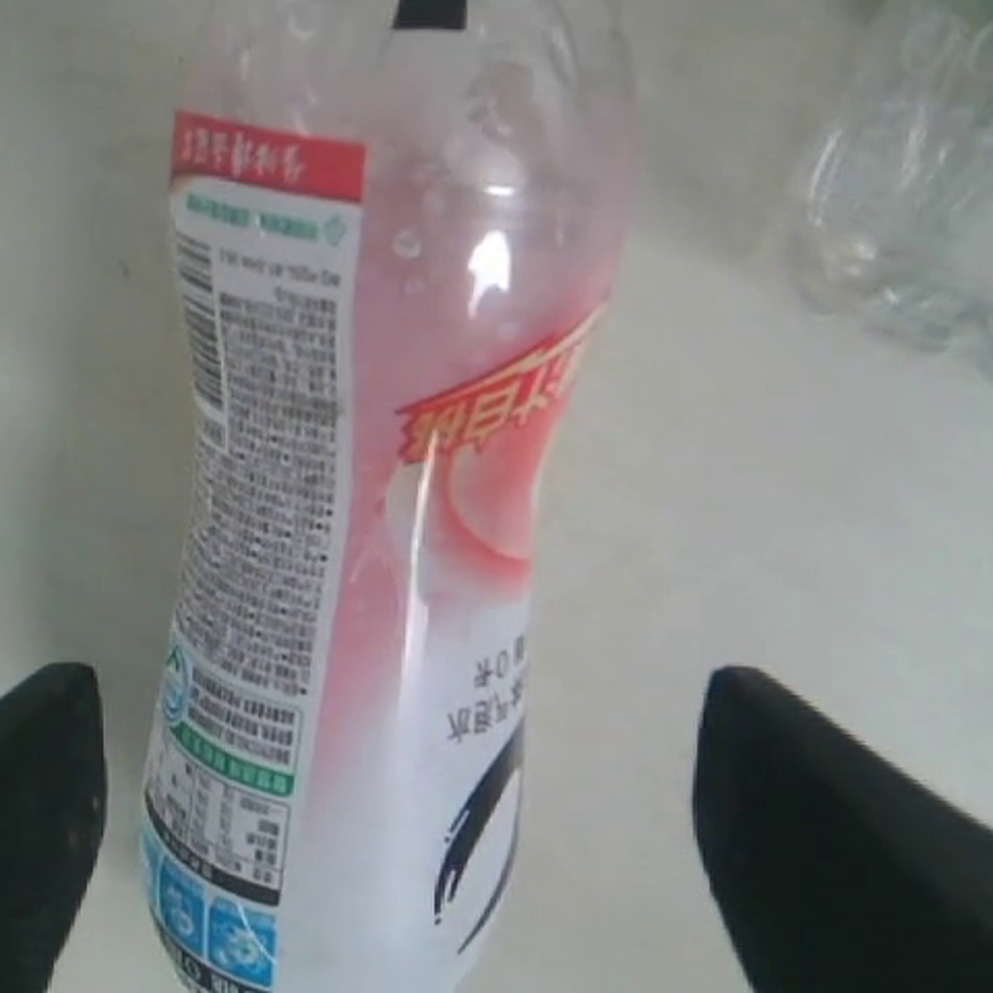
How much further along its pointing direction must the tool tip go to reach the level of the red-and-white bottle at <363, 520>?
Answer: Looks like 2.5cm.
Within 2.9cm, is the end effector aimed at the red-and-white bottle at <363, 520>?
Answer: Yep
